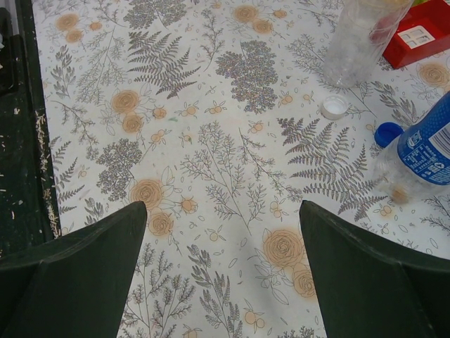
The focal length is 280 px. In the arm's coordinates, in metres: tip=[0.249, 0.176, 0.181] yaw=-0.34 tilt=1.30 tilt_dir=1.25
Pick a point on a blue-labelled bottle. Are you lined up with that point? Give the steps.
Blue-labelled bottle: at (422, 151)
Where the gripper would land if it went straight down: (233, 253)
Error right in the picture ≈ 0.163 m
Error up in the picture ≈ 0.067 m
Picture right, in the arm's axes = (cos(yaw), sin(yaw)) = (cos(-0.34), sin(-0.34)) = (0.943, -0.333)
Picture up, in the arm's axes = (-sin(yaw), cos(yaw)) = (0.333, 0.943)
Move = error right * picture right + error up * picture up = 0.163 * (0.943, -0.333) + 0.067 * (0.333, 0.943) = (0.176, 0.009) m
Target = tip + move = (0.249, 0.176) + (0.176, 0.009) = (0.425, 0.185) m
Distance to move = sqrt(0.176^2 + 0.009^2) = 0.176 m
Lined up (within 0.02 m)? 0.176 >= 0.02, so no
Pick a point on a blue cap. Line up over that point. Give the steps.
Blue cap: at (387, 133)
Where the gripper would land if it went straight down: (233, 253)
Error right in the picture ≈ 0.186 m
Error up in the picture ≈ 0.137 m
Picture right, in the arm's axes = (cos(yaw), sin(yaw)) = (cos(-0.34), sin(-0.34)) = (0.943, -0.333)
Picture up, in the arm's axes = (-sin(yaw), cos(yaw)) = (0.333, 0.943)
Move = error right * picture right + error up * picture up = 0.186 * (0.943, -0.333) + 0.137 * (0.333, 0.943) = (0.221, 0.067) m
Target = tip + move = (0.249, 0.176) + (0.221, 0.067) = (0.470, 0.243) m
Distance to move = sqrt(0.221^2 + 0.067^2) = 0.231 m
Lined up before moving (within 0.02 m)? 0.231 >= 0.02, so no
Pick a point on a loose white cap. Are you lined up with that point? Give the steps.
Loose white cap: at (334, 108)
Where the gripper would land if it went straight down: (233, 253)
Error right in the picture ≈ 0.131 m
Error up in the picture ≈ 0.178 m
Picture right, in the arm's axes = (cos(yaw), sin(yaw)) = (cos(-0.34), sin(-0.34)) = (0.943, -0.333)
Picture up, in the arm's axes = (-sin(yaw), cos(yaw)) = (0.333, 0.943)
Move = error right * picture right + error up * picture up = 0.131 * (0.943, -0.333) + 0.178 * (0.333, 0.943) = (0.183, 0.124) m
Target = tip + move = (0.249, 0.176) + (0.183, 0.124) = (0.432, 0.300) m
Distance to move = sqrt(0.183^2 + 0.124^2) = 0.221 m
Lined up (within 0.02 m)? 0.221 >= 0.02, so no
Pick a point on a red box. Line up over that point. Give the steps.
Red box: at (422, 32)
Where the gripper would land if it went straight down: (233, 253)
Error right in the picture ≈ 0.277 m
Error up in the picture ≈ 0.306 m
Picture right, in the arm's axes = (cos(yaw), sin(yaw)) = (cos(-0.34), sin(-0.34)) = (0.943, -0.333)
Picture up, in the arm's axes = (-sin(yaw), cos(yaw)) = (0.333, 0.943)
Move = error right * picture right + error up * picture up = 0.277 * (0.943, -0.333) + 0.306 * (0.333, 0.943) = (0.363, 0.196) m
Target = tip + move = (0.249, 0.176) + (0.363, 0.196) = (0.612, 0.372) m
Distance to move = sqrt(0.363^2 + 0.196^2) = 0.413 m
Lined up before moving (within 0.02 m)? 0.413 >= 0.02, so no
